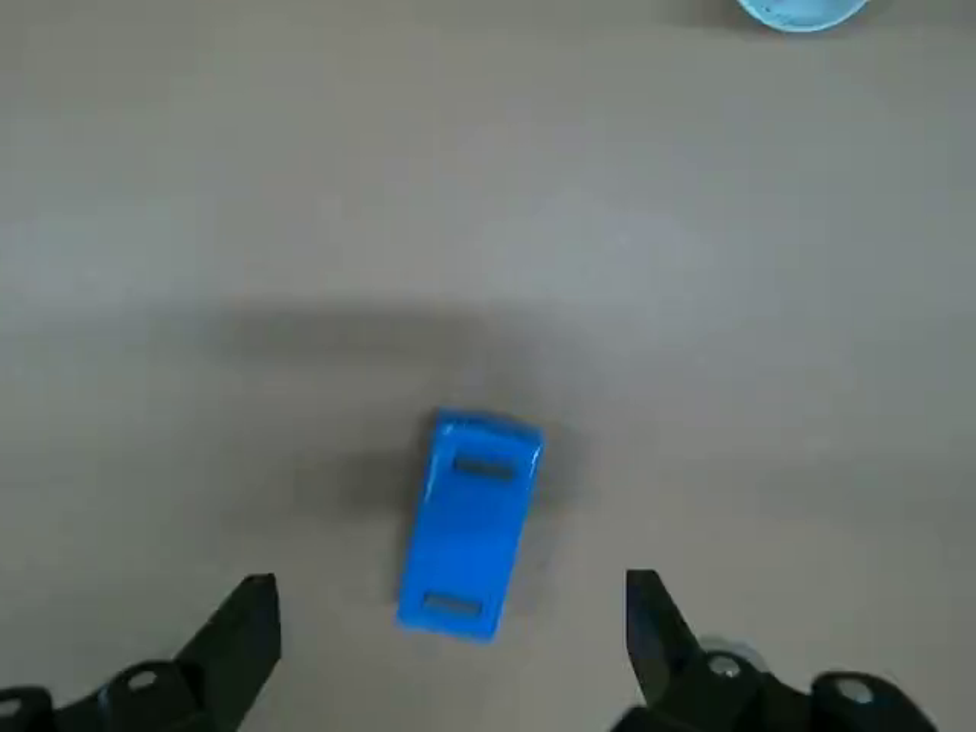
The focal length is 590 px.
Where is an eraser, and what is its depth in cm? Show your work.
Pixel: (470, 522)
Edges: (444, 634), (493, 415)
Size in the image = √((493 - 444)² + (634 - 415)²) = 224 px
True size ≈ 11.4 cm
Distance from the camera = focal length · true size / size in the image = 590 · 11.4 / 224 = 30.0 cm
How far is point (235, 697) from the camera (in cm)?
11.6
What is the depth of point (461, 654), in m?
0.33
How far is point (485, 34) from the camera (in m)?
0.29
